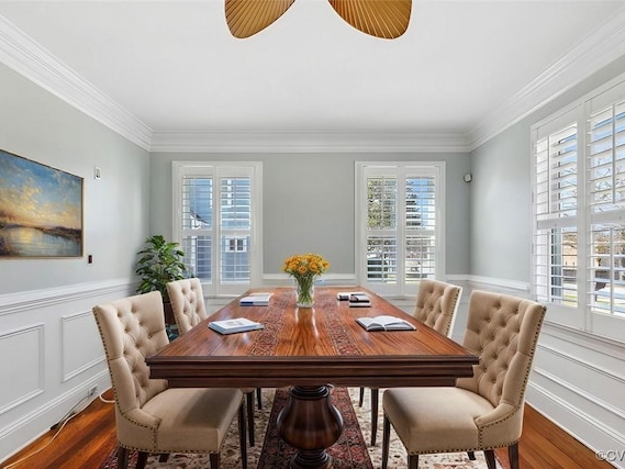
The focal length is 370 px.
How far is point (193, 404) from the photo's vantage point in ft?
5.72

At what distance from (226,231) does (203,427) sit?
2975mm

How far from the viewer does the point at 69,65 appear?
2.74 metres

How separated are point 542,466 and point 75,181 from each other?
149 inches

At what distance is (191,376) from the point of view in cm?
138

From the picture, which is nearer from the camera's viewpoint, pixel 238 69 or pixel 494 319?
pixel 494 319

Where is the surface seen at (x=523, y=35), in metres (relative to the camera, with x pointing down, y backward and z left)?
(-1.27, -2.35, -1.34)

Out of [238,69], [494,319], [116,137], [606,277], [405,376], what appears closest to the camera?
[405,376]

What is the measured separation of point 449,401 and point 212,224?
335cm

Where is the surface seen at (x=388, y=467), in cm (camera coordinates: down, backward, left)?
(131, -208, -43)

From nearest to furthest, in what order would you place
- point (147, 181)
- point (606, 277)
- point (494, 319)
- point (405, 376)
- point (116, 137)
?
1. point (405, 376)
2. point (494, 319)
3. point (606, 277)
4. point (116, 137)
5. point (147, 181)

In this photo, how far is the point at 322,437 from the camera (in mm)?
1761

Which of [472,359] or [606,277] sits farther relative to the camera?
[606,277]

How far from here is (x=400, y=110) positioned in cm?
366

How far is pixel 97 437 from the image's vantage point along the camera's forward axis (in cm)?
247

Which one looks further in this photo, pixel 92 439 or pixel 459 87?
pixel 459 87

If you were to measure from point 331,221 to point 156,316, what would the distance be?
2659 millimetres

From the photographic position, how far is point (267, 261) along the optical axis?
4.40 meters

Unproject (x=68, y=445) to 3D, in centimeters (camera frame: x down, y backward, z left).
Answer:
(137, -239, 158)

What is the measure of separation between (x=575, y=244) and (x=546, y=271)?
1.31 feet

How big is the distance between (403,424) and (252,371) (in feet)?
2.54

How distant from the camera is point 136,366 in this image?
1787 mm

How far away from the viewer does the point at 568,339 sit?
260cm
